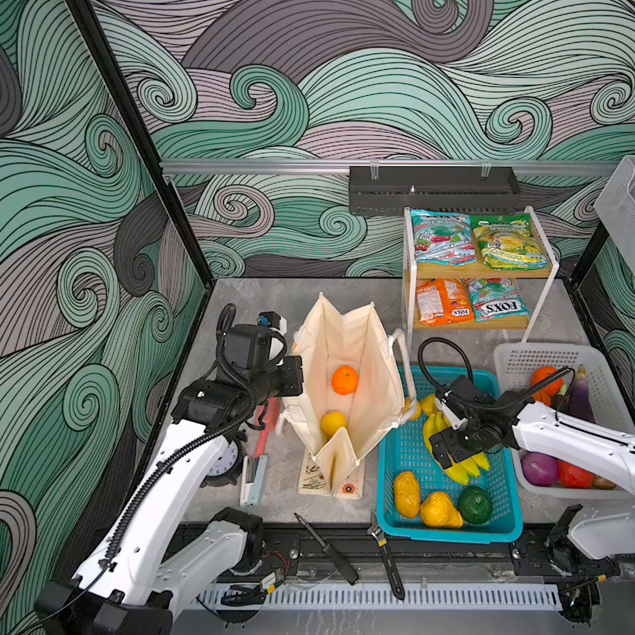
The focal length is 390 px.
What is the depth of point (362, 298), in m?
1.19
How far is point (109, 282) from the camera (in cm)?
82.3
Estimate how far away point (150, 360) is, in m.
0.98
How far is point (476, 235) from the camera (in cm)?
83.8
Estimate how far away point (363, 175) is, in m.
0.96
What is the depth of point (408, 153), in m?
0.96
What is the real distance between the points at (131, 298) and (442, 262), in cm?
71.4
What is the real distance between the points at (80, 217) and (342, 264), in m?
0.67
